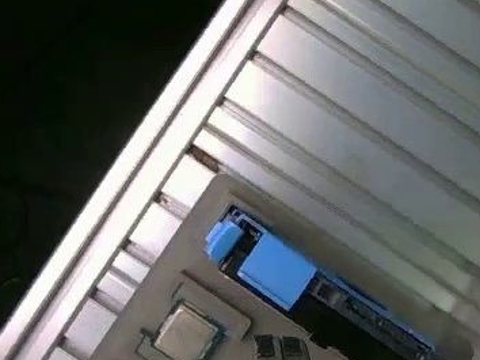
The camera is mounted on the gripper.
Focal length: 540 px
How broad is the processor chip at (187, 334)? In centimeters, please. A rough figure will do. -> 3 centimeters
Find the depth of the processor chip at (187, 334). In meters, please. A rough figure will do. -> 0.35 meters
